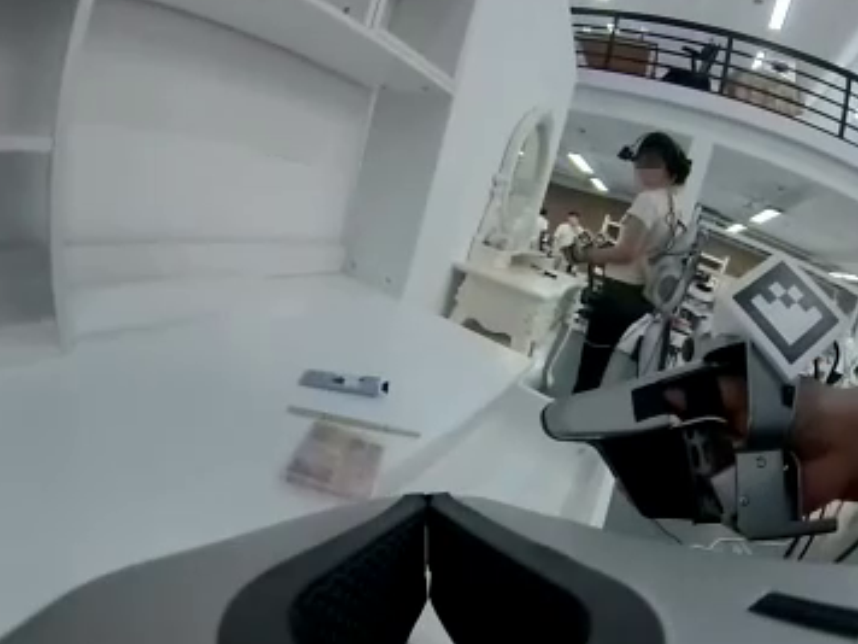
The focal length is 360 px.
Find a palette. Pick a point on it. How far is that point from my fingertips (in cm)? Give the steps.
Where the fingertips would meet: pixel (447, 484), depth ~ 11.0 cm
Palette: pixel (338, 464), depth ~ 34.3 cm
Ahead = object depth - fingertip depth = 34.3 - 11.0 = 23.3 cm
Right of the fingertips ~ -9.1 cm
Down from the fingertips ~ 9.3 cm
Straight-line distance = sqrt(ahead**2 + right**2 + down**2) = sqrt(23.3**2 + (-9.1)**2 + 9.3**2) = 26.7 cm
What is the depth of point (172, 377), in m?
0.385
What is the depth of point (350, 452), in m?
0.363
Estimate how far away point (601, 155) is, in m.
4.464
